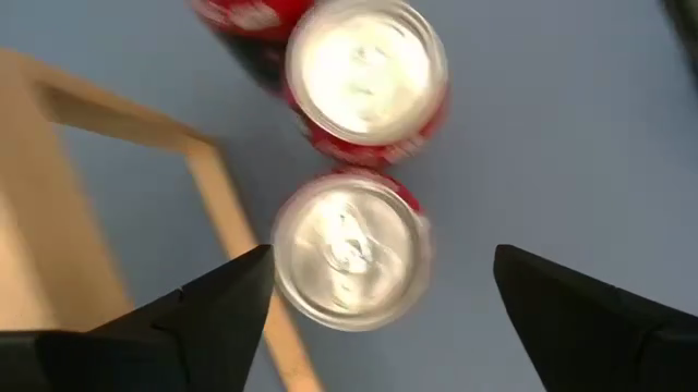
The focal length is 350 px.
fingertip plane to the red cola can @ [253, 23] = 2.5 inches
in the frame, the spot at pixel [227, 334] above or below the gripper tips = below
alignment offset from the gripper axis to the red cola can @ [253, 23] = 2.0 inches to the left; 2.9 inches up
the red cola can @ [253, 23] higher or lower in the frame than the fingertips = higher
